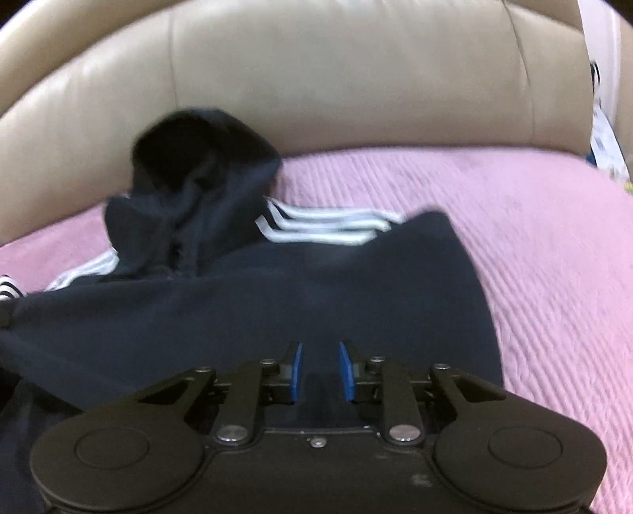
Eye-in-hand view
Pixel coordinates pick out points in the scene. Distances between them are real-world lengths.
[request] From pixel 93,222, how far is pixel 421,386? Reply in plain English.
[reply] That's roughly 533 mm.
[request] What's the depth of pixel 457,254 in this frame? Reply in plain English.
[reply] Approximately 217 mm.
[request] Compute the depth of pixel 421,386 in camera coordinates. Reply in plain English.
[reply] Its depth is about 82 mm.
[request] does the camera sit more than 90 mm from pixel 113,292
[reply] Yes
[request] For this image, is pixel 368,97 less than 900 mm away from the camera?
[reply] Yes
[request] what depth is pixel 93,222 at
Reply in plain English.
[reply] Maybe 385 mm.
[request] Which of pixel 476,330 and pixel 391,48 is the camera farther from? Reply in plain English.
[reply] It's pixel 391,48.
